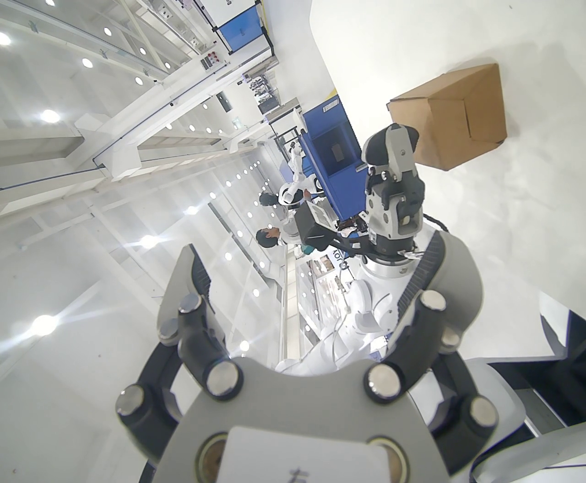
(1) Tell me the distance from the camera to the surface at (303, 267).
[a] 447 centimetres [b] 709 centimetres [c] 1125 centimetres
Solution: b
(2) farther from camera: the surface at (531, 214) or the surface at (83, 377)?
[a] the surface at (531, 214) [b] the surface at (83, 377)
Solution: b
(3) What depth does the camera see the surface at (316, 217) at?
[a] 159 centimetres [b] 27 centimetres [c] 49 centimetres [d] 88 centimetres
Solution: b
